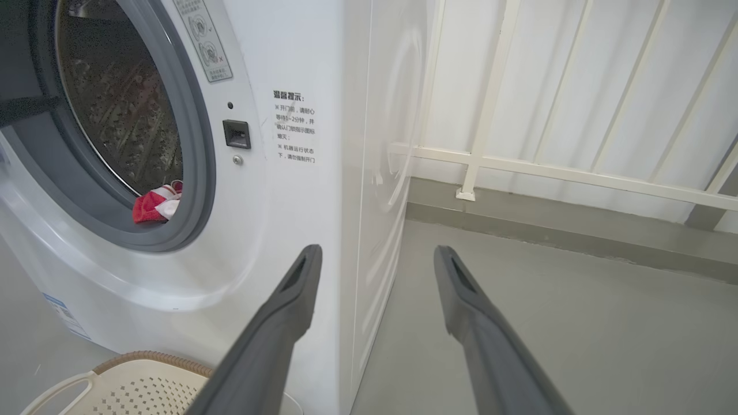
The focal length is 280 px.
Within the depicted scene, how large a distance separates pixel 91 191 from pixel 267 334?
19.44 inches

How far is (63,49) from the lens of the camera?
35.2cm

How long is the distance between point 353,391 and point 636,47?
4.158ft

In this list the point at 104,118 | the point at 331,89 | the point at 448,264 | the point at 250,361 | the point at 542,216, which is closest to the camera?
the point at 250,361

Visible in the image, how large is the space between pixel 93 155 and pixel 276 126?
417 mm

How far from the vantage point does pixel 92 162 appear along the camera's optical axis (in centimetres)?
41.1

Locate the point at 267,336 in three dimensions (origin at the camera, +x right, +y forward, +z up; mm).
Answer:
(-25, 70, -26)

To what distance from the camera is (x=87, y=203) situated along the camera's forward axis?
372mm

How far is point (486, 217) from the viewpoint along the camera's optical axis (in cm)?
104.2

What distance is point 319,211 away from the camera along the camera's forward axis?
0.745 ft

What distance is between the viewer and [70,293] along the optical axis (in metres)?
0.454

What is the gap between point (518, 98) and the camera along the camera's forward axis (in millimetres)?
1004

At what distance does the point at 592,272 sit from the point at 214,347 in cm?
107.3

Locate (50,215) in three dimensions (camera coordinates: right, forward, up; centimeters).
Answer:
(-45.7, 38.5, 2.2)

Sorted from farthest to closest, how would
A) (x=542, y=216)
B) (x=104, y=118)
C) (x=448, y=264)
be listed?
(x=542, y=216) → (x=104, y=118) → (x=448, y=264)

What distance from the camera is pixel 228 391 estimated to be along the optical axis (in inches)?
2.25

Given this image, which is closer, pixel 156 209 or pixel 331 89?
pixel 331 89

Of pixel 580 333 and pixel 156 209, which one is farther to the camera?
pixel 580 333

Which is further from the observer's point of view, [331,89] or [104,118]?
[104,118]

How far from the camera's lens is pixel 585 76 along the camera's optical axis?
0.914 metres

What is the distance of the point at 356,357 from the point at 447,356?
10.83 inches

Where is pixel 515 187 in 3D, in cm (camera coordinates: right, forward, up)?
(62.9, 120.3, 18.8)

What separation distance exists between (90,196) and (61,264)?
13.1 cm
